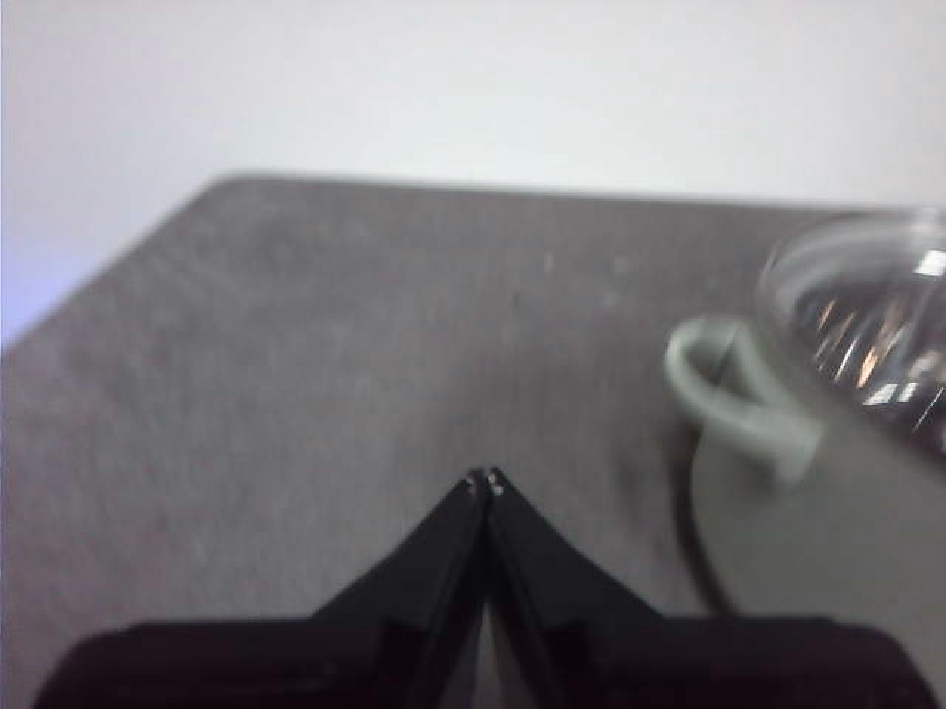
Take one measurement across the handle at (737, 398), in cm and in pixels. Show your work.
Real size ≈ 7.4 cm
Edge pixels: (681, 324), (800, 480)
Apparent size = √((800 − 681)² + (480 − 324)²) = 196 px
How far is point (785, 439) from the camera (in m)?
0.216
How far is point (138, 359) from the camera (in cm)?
44.6
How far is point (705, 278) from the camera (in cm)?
58.3
